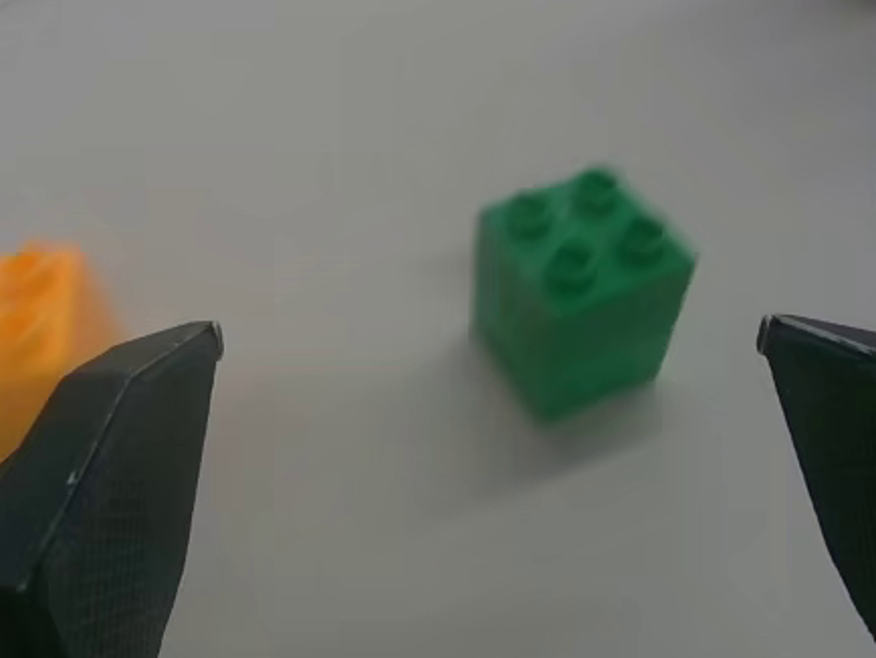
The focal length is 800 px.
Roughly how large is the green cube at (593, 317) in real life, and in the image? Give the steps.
Actual span: about 4.5 cm
Edges: (540, 185), (624, 393)
Span in the image = sqrt((624 - 540)^2 + (393 - 185)^2) = 224 px
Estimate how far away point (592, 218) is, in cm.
14.9
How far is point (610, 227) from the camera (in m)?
0.148
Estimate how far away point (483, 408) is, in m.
0.158
